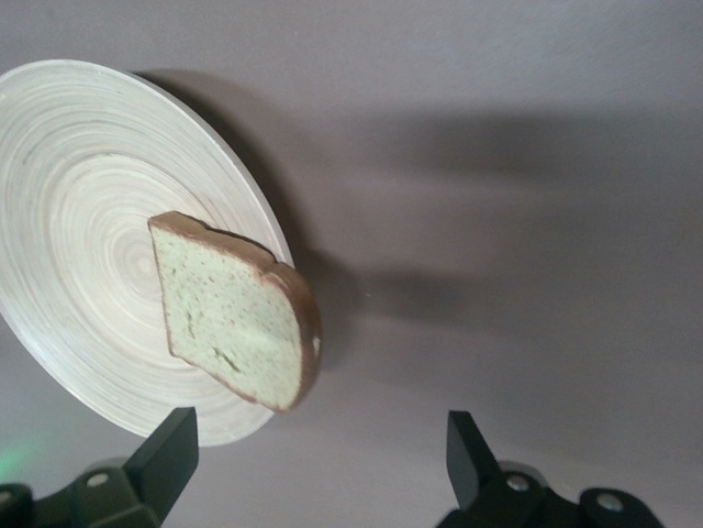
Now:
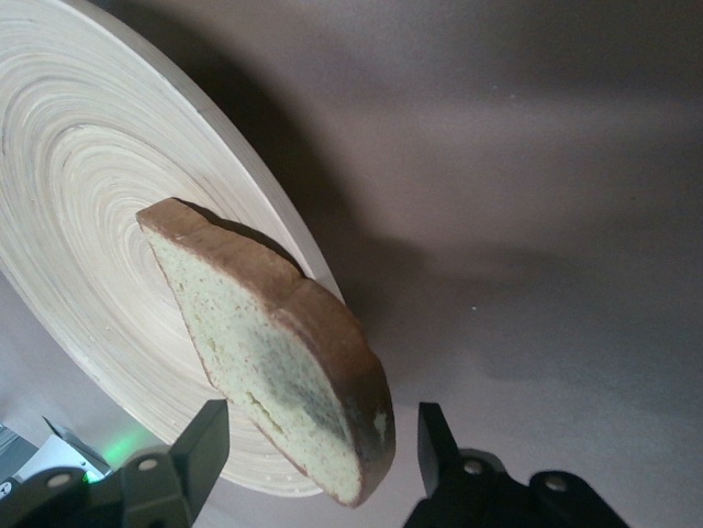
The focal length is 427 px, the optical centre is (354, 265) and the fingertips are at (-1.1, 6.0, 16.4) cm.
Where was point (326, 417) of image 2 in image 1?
[284, 341]
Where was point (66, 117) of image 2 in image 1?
[100, 146]
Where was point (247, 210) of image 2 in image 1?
[239, 222]
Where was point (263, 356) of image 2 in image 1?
[243, 310]
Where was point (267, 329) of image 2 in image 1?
[254, 288]
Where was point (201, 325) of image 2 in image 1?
[182, 301]
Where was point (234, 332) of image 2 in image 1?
[221, 298]
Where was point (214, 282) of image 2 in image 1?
[216, 262]
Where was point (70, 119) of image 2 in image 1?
[103, 148]
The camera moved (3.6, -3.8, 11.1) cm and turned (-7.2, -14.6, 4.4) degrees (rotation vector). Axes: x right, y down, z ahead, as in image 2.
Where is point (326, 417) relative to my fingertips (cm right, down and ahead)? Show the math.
In image 1: (284, 341)
Lens distortion: small
With the camera's turn undone = (284, 341) rotated by (7.2, 14.6, -4.4) degrees = (398, 287)
Shift in y = 287 - 417 = -130 px
Pixels from centre = 287 - 265 = 22 px
Depth = (focal length * move down - pixels from centre * move ahead) / shift = (427 * (-3.8) - 22 * 11.1) / (-130) = (-1622.6 - 244.2) / (-130) = -1866.8 / (-130) = 14.4 cm
Right of the camera = (x - centre x) * depth / focal length = (326 - 354) * 14.4 / 427 = -0.9 cm
Down from the camera = (y - centre y) * depth / focal length = (417 - 265) * 14.4 / 427 = 5.1 cm
Offset = (right, down, depth) - fingertips = (-0.9, 5.1, 14.4) - (-1.1, 6.0, 16.4) = (0.2, -0.9, -2.0) cm
Would the fingertips close on that exact spot? maybe
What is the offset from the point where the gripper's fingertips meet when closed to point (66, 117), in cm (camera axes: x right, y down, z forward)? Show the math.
In image 1: (100, 146)
Lens distortion: small
With the camera's turn undone = (100, 146) rotated by (7.2, 14.6, -4.4) degrees = (214, 117)
Shift in x = 214 - 66 = 148 px
Pixels from centre = 214 - 354 = -140 px
Depth = (focal length * move right - pixels from centre * move ahead) / shift = (427 * 3.6 - (-140) * 11.1) / 148 = (1537.2 - (-1554)) / 148 = 3091.2 / 148 = 20.9 cm
Right of the camera ~ -14.3 cm
Down from the camera ~ -7.4 cm
Offset = (right, down, depth) - fingertips = (-14.3, -7.4, 20.9) - (-1.1, 6.0, 16.4) = (-13.2, -13.4, 4.5) cm
Would the fingertips close on that exact spot? no
